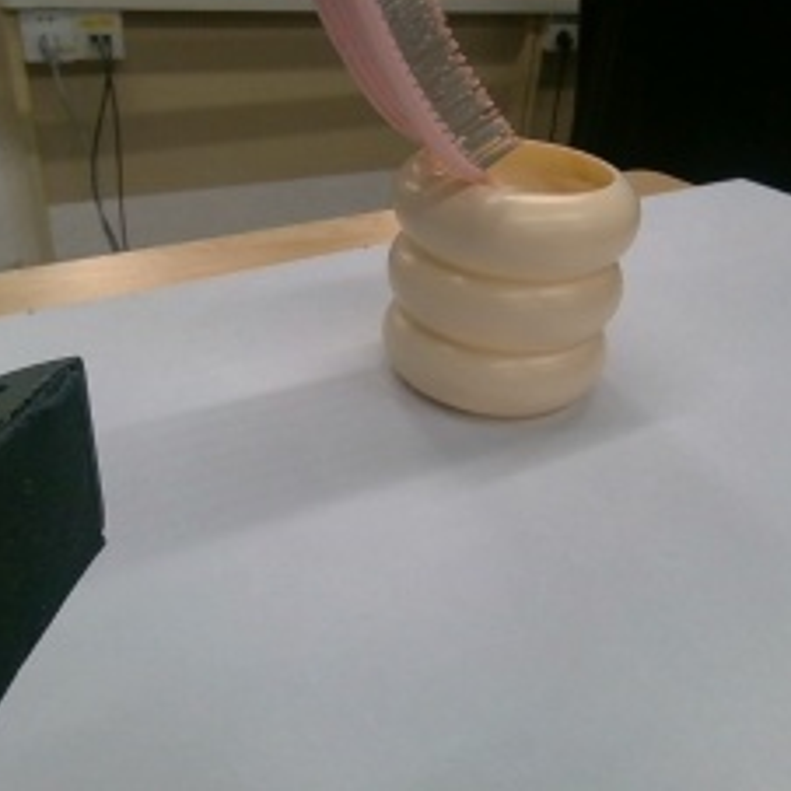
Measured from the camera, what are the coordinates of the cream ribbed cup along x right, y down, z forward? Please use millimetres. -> (45, -49, 285)
